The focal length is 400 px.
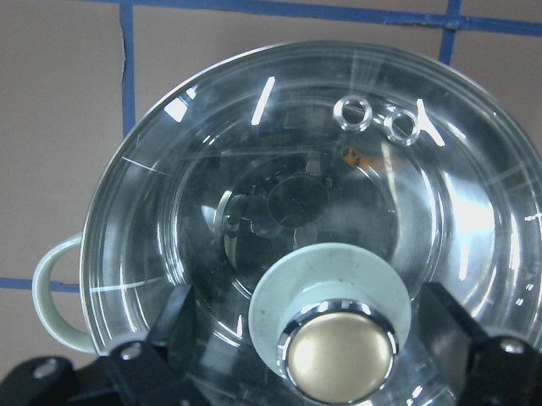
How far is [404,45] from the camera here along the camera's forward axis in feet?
0.97

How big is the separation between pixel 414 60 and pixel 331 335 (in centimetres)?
12.3

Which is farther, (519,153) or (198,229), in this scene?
(198,229)

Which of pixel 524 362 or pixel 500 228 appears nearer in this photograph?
pixel 524 362

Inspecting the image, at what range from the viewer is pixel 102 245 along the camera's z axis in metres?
0.19

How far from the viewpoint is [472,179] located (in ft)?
0.69

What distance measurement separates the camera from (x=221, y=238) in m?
0.29

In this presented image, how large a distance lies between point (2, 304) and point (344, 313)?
1.126 ft

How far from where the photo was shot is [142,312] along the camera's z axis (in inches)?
8.62

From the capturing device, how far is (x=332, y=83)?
192mm

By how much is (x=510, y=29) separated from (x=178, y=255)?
0.29 metres

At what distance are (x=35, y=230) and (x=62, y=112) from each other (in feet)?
0.34

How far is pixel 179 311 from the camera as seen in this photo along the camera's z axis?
0.408ft

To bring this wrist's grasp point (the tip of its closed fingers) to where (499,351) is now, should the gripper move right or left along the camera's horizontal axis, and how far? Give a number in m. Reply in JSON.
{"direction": "right", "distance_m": 0.044}

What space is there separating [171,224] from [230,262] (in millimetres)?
58

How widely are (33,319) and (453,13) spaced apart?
428 mm

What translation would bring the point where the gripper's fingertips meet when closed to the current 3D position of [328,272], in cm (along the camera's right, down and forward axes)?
(0.8, -1.0, -0.3)

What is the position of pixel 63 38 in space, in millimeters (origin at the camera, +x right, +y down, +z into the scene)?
(-159, -121, 293)

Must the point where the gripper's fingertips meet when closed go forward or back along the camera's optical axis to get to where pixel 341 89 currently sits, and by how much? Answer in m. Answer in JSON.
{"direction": "forward", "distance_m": 0.035}

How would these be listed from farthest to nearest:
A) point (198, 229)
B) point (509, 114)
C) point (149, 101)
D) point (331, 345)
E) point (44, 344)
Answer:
point (44, 344)
point (149, 101)
point (198, 229)
point (509, 114)
point (331, 345)

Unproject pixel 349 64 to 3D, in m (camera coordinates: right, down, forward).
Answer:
(0.033, -0.063, 0.183)

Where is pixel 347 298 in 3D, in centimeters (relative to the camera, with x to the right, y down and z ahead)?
(2.5, 3.5, 14.3)

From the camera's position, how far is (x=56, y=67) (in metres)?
0.30

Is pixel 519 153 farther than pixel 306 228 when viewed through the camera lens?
No

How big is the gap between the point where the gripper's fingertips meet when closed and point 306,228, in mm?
139

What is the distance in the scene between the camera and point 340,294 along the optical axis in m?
0.15

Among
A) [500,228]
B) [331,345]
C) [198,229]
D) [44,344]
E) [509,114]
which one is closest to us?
[331,345]
